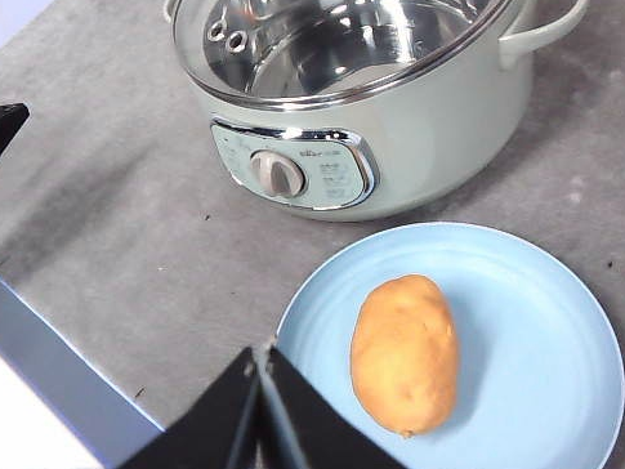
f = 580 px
Input: If an outpainting tool extended the scene outward past the potato, away from the knob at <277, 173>, which border would grow, left or right?
Output: right
Input: If someone said the knob is to the right of the potato in this photo, would they be right?
Output: no
Input: If an ultrasonic sensor beside the lens pinged both, which echo would return first: the lid or the potato?
Output: the potato
Input: Suppose someone stood far beyond both objects, looking straight back toward the camera. Which would be nearer to them, the potato or the lid?
Output: the lid
Input: Which side edge of the image is the plate at <540, 402> close to, left or right?
Output: right
Input: In a smallest-to-largest lineup, would putting the knob after the potato be a mistake?
Output: yes
